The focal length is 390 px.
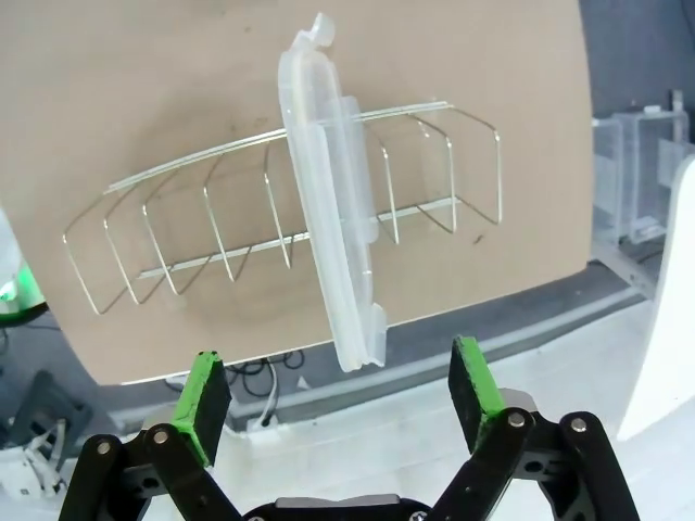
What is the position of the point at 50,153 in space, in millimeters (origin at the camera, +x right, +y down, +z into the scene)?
(-279, -105, 280)

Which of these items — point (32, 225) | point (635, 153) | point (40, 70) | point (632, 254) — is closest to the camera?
point (40, 70)

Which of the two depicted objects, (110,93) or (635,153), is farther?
(635,153)

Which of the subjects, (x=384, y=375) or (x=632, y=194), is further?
(x=384, y=375)

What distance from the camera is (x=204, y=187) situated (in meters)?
0.311

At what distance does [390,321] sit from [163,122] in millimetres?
281

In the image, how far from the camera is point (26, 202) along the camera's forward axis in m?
0.293

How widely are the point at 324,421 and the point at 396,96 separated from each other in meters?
1.553

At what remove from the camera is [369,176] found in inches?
12.89

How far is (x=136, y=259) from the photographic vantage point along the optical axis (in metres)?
0.331

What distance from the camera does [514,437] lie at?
85 millimetres

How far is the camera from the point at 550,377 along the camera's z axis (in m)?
1.437

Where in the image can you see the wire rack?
(207, 262)

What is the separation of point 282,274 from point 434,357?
4.658ft

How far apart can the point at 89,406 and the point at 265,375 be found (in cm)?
94.1

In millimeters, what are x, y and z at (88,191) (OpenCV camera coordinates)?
(-239, -68, 300)

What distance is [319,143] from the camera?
0.158m

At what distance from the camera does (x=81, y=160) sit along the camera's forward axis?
28.7cm

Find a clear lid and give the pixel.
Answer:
(331, 217)
